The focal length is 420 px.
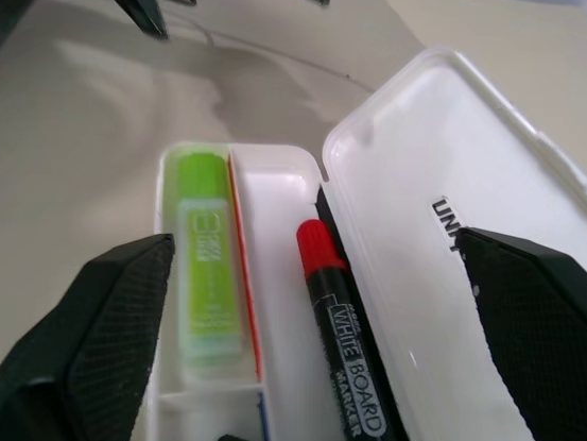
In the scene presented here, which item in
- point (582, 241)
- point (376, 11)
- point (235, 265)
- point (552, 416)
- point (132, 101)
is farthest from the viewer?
point (376, 11)

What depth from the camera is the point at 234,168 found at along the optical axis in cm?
22.4

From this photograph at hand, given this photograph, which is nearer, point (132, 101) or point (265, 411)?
point (265, 411)

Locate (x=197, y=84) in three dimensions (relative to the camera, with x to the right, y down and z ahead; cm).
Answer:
(-7.0, -10.0, 30.2)

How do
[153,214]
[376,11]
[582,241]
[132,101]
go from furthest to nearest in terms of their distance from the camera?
[376,11] → [132,101] → [153,214] → [582,241]

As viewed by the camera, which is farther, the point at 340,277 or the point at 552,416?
the point at 340,277

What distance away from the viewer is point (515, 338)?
79 millimetres

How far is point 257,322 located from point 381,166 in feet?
0.318

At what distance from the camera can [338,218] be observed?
0.203 meters

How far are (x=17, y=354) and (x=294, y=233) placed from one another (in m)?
0.159

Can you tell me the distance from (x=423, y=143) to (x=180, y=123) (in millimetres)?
153

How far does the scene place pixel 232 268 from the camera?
0.174m

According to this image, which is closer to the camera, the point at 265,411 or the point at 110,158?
the point at 265,411

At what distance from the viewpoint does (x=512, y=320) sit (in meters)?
0.080

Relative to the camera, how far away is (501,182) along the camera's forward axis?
16.3 centimetres

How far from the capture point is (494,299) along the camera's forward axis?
87 mm

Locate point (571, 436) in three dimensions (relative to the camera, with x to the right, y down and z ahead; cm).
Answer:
(4.2, 3.3, 6.5)

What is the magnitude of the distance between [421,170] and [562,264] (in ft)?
0.396

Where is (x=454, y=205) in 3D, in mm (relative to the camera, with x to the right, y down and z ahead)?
(66, -6, 172)

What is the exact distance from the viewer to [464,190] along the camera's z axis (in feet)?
0.564

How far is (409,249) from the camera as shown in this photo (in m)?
0.179

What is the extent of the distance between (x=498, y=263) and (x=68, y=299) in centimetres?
7.9

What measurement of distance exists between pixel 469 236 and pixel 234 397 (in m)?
0.098
